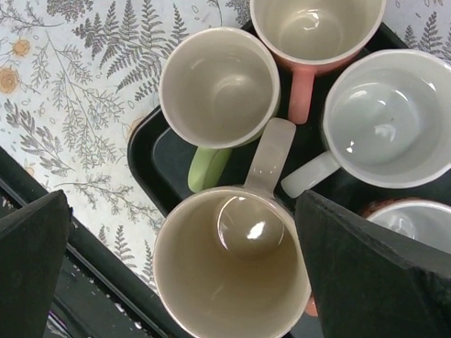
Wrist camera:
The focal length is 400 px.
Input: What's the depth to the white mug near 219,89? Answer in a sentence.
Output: It's roughly 14.0 in from the lens.
